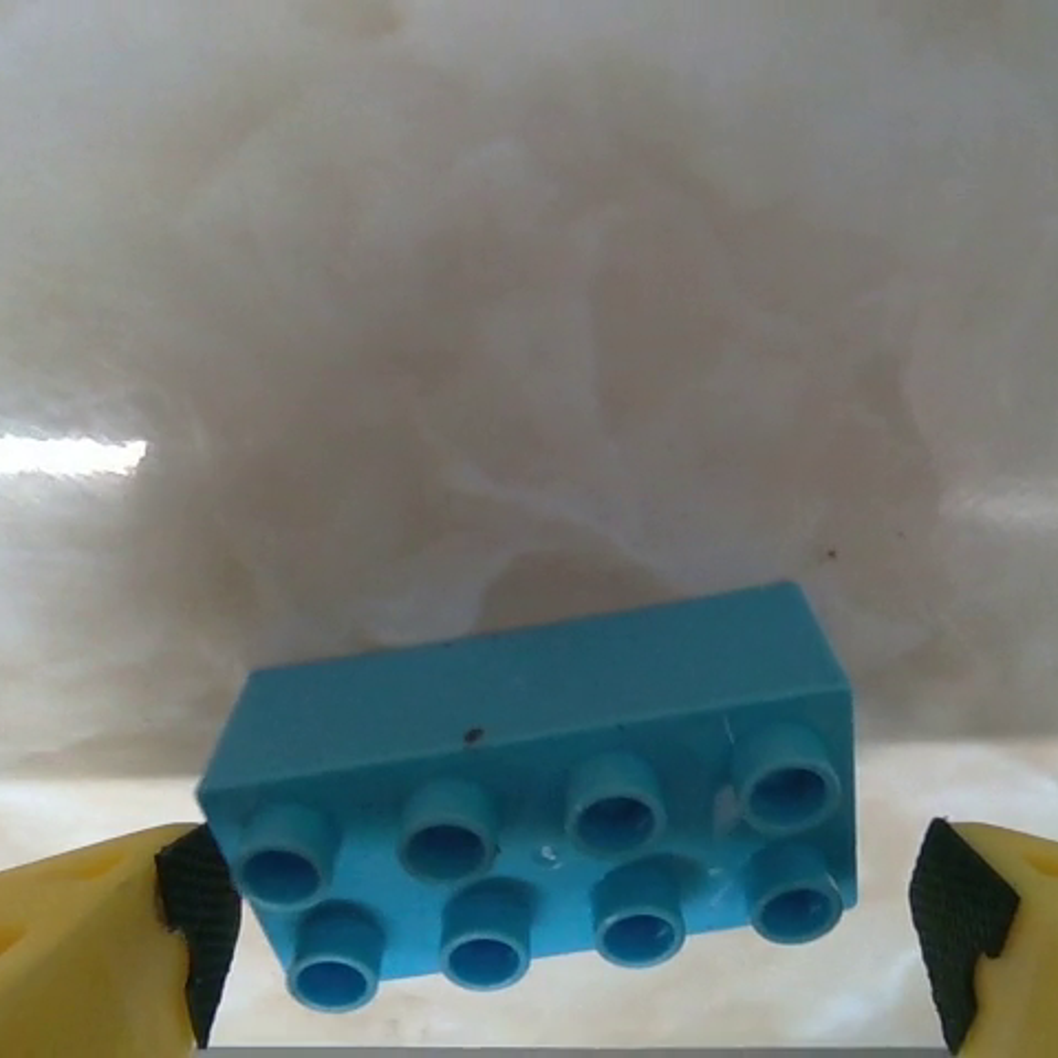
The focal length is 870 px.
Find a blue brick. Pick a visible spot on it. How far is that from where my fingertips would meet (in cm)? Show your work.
Where the fingertips would meet: at (574, 865), depth ~ 9.3 cm
Blue brick: at (620, 783), depth ~ 8.0 cm
Ahead = object depth - fingertip depth = 8.0 - 9.3 = -1.3 cm
Right of the fingertips ~ 0.4 cm
Down from the fingertips ~ -1.3 cm
Straight-line distance = sqrt(ahead**2 + right**2 + down**2) = sqrt((-1.3)**2 + 0.4**2 + (-1.3)**2) = 1.9 cm
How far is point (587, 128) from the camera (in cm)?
7.4
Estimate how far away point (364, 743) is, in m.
0.085
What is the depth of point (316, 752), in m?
0.085
